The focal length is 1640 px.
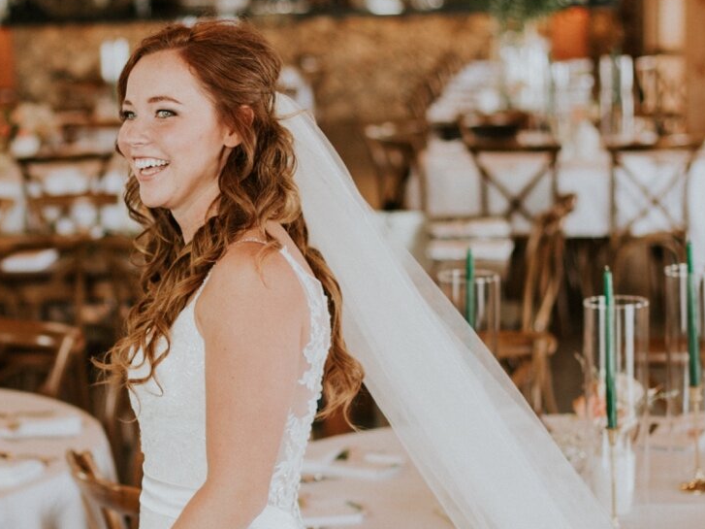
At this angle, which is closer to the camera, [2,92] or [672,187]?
[672,187]

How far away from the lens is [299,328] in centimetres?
191

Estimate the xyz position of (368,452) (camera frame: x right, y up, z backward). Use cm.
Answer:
(3, -40, -351)

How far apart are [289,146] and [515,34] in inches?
312

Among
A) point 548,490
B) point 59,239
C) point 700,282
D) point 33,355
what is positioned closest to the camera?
point 548,490

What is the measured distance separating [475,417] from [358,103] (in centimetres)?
1336

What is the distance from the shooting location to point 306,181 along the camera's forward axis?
2241 mm

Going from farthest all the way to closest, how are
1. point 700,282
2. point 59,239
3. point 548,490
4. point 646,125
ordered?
1. point 646,125
2. point 59,239
3. point 700,282
4. point 548,490

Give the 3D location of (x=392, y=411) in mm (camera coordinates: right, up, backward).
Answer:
(56, -207, -2321)

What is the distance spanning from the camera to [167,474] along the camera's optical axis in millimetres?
2043

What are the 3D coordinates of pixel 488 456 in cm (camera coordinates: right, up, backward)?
(19, -27, -234)

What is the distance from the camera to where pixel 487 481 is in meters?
2.34

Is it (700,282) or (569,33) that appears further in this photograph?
(569,33)

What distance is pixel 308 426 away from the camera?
2.06 m

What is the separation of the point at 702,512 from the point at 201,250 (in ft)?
4.78

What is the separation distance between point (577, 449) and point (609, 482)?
0.51ft

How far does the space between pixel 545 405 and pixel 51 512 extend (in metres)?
1.56

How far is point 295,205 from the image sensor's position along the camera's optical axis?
2017 mm

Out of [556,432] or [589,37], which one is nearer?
[556,432]

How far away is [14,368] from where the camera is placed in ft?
17.8

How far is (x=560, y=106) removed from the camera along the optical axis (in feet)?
34.9

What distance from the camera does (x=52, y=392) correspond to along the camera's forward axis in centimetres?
433

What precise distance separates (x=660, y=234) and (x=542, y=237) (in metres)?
1.23
